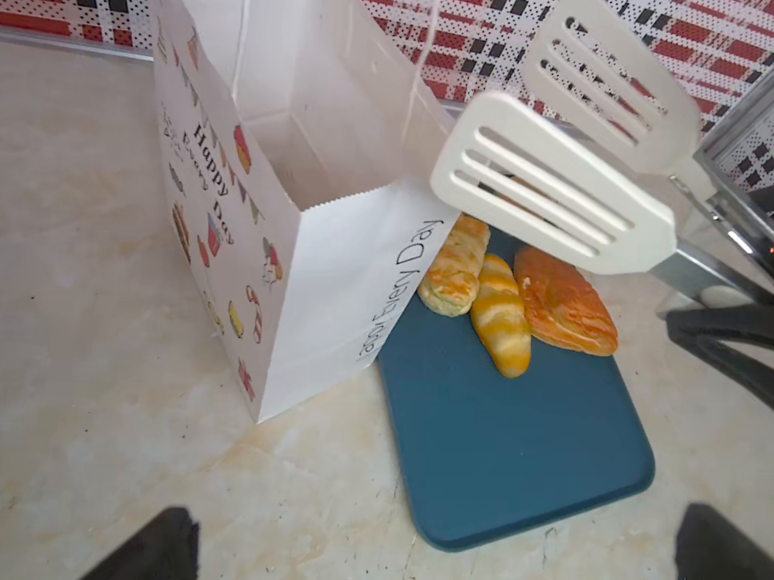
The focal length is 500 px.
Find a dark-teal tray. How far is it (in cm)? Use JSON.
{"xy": [514, 451], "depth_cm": 47.2}
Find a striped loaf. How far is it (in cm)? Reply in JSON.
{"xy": [499, 314], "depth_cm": 50.4}
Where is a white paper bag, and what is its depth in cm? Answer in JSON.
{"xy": [332, 246], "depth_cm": 24.7}
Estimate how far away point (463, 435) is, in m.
0.46
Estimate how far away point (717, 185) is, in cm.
21.3
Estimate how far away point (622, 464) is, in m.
0.51
